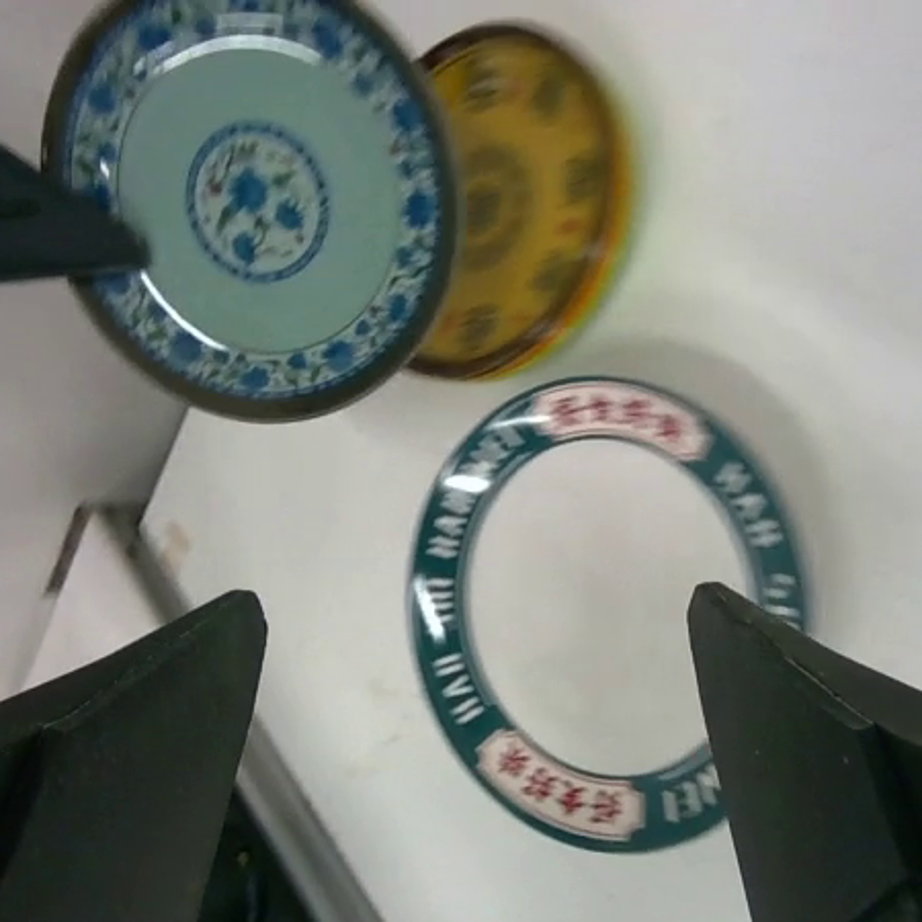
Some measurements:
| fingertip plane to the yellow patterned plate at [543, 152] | 24 centimetres. |
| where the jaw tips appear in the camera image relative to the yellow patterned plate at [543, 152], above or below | Below. |
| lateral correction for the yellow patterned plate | Right. |
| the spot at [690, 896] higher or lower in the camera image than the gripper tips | Lower. |
